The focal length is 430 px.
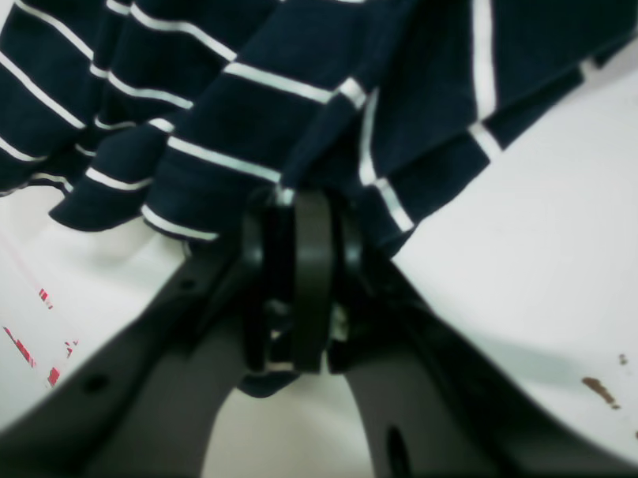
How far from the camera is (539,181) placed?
0.11m

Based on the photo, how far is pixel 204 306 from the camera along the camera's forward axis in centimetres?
8.0

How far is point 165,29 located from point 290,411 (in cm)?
15.7

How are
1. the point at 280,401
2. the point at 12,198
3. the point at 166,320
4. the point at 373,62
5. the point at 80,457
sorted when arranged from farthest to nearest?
the point at 12,198 → the point at 280,401 → the point at 373,62 → the point at 166,320 → the point at 80,457

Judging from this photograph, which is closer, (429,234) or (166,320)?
(166,320)

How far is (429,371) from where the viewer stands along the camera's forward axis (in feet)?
0.22

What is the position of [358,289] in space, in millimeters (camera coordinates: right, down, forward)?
(8, 10, 89)

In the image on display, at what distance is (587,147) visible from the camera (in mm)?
108

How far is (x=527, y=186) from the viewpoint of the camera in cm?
11.6

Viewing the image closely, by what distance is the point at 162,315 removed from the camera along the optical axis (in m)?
0.07

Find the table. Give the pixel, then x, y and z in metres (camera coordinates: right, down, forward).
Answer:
[611,230], at (0.073, -0.002, 0.110)

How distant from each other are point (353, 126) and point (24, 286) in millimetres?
279

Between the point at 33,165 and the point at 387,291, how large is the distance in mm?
175

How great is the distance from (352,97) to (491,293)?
69 mm

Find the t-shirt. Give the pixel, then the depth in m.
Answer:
(256, 72), 0.117 m

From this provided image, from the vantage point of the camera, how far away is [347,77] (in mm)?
113

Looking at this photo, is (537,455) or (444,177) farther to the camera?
(444,177)

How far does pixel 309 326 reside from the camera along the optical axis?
0.10 m

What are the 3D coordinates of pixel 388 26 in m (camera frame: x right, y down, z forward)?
(0.016, -0.051, 0.104)
